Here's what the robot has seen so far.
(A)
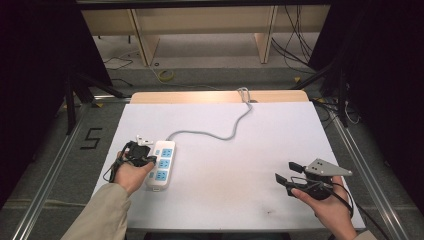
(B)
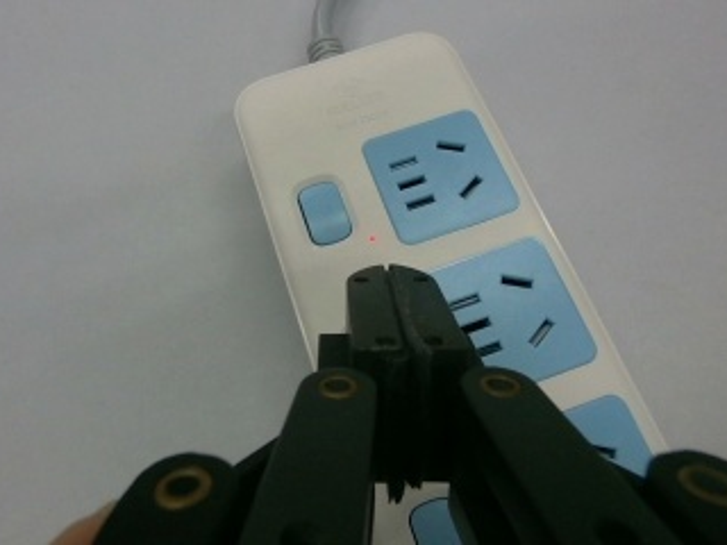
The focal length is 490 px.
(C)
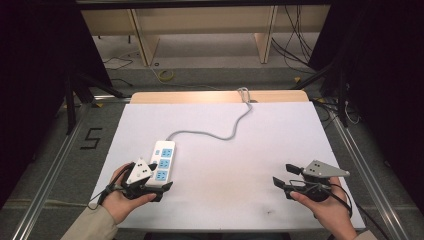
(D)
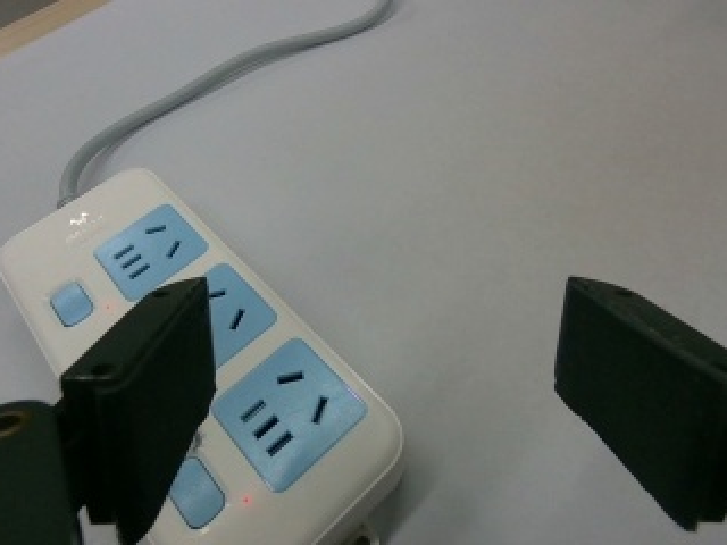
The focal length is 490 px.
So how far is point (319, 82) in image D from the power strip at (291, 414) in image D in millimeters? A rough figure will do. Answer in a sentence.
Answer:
I'd say 211 millimeters.
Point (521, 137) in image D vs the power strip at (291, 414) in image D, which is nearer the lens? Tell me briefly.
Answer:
The power strip at (291, 414) in image D, it seems.
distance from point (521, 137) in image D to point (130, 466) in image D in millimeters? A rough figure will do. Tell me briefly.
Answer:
About 233 millimeters apart.
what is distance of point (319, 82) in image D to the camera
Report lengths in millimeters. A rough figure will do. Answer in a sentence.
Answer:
Its depth is about 289 millimeters.
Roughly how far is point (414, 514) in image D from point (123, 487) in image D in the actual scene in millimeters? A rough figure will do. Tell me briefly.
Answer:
About 108 millimeters apart.
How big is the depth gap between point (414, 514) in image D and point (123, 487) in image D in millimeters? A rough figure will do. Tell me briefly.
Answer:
Looks like 85 millimeters.
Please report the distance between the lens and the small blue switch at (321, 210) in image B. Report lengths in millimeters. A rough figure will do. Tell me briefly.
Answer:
Approximately 134 millimeters.
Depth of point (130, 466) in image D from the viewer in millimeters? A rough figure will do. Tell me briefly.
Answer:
Approximately 68 millimeters.
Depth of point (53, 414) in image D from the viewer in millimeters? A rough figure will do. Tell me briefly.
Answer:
Close to 65 millimeters.
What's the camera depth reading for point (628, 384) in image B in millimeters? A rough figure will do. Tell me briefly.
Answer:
About 117 millimeters from the camera.
